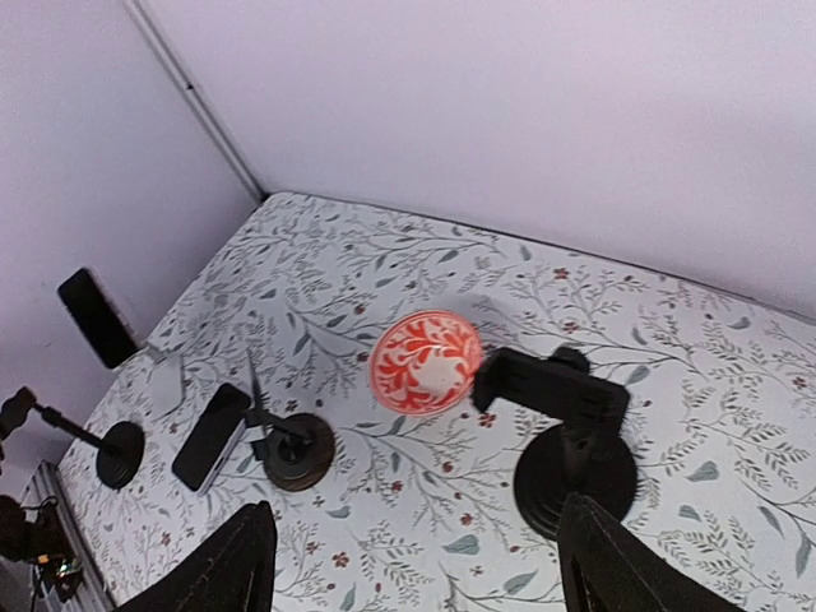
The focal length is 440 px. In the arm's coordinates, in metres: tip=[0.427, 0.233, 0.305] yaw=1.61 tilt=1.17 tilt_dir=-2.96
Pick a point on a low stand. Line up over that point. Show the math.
Low stand: at (582, 455)
Spot straight below the gripper: (528, 578)
Gap right in the picture ≈ 0.055 m
Gap up in the picture ≈ 0.074 m
Picture right, in the arm's axes = (cos(yaw), sin(yaw)) = (cos(1.61), sin(1.61)) = (-0.039, 0.999)
Picture up, in the arm's axes = (-sin(yaw), cos(yaw)) = (-0.999, -0.039)
Move = gap right * picture right + gap up * picture up = 0.055 * (-0.039, 0.999) + 0.074 * (-0.999, -0.039) = (-0.076, 0.052) m
Target = tip + move = (0.427, 0.233) + (-0.076, 0.052) = (0.351, 0.285) m
Distance to move = sqrt((-0.076)^2 + 0.052^2) = 0.092 m
Already lined up (within 0.02 m)? 0.092 >= 0.02, so no
